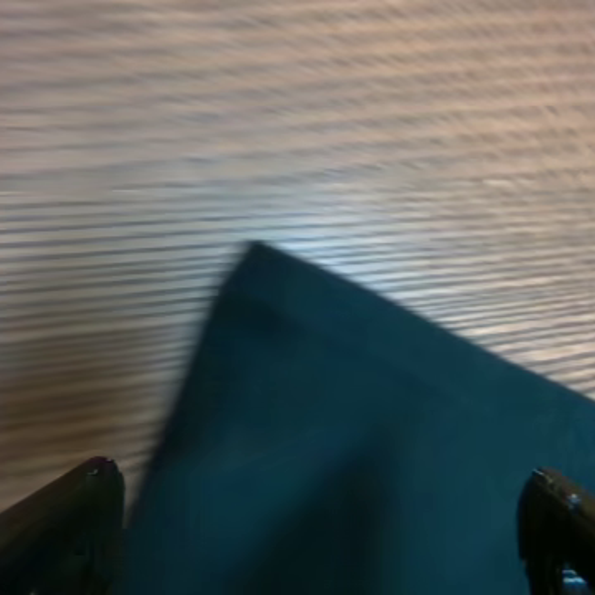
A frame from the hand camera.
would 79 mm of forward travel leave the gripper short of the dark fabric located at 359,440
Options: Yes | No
No

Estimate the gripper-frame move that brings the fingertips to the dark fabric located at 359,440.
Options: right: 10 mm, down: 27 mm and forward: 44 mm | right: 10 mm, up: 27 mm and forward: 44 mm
right: 10 mm, down: 27 mm and forward: 44 mm

